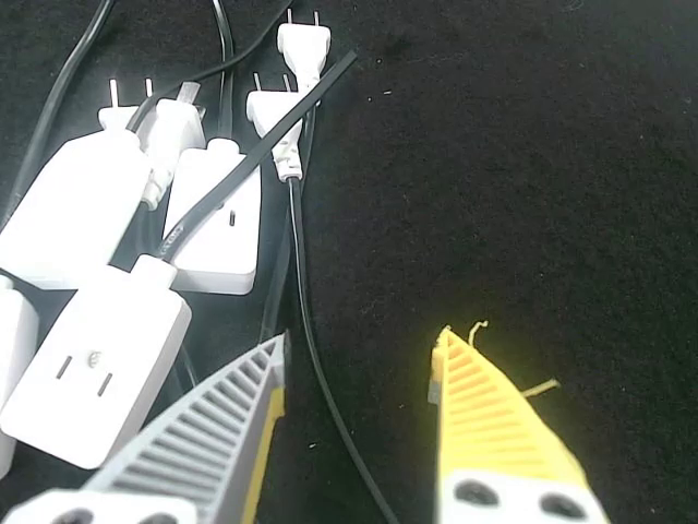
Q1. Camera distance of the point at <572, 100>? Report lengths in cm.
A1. about 26.8cm

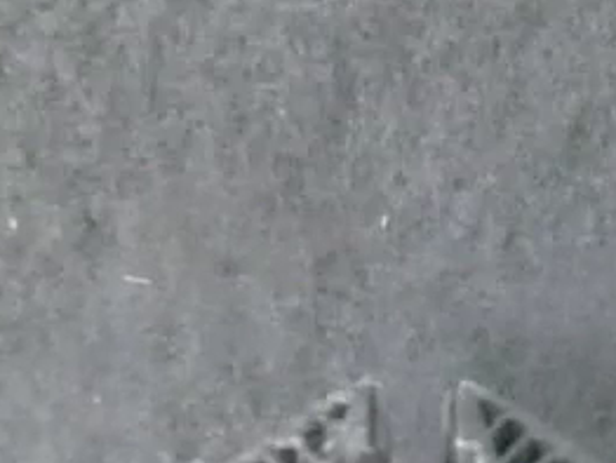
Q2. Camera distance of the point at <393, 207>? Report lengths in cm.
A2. about 13.9cm

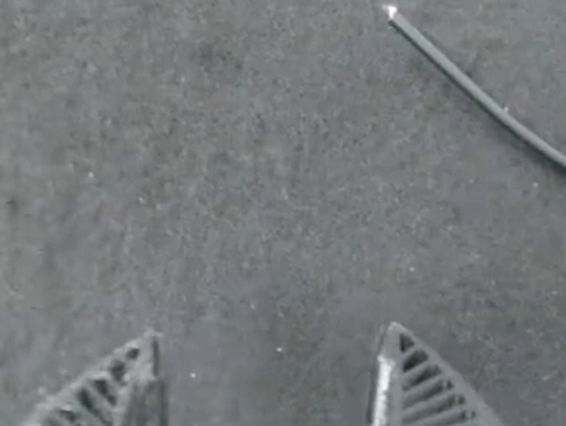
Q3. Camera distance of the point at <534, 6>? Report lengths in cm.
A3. about 19.7cm

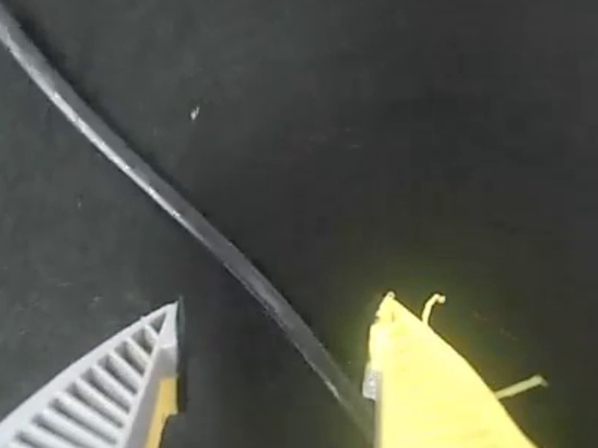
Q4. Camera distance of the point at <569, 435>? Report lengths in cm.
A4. about 16.2cm

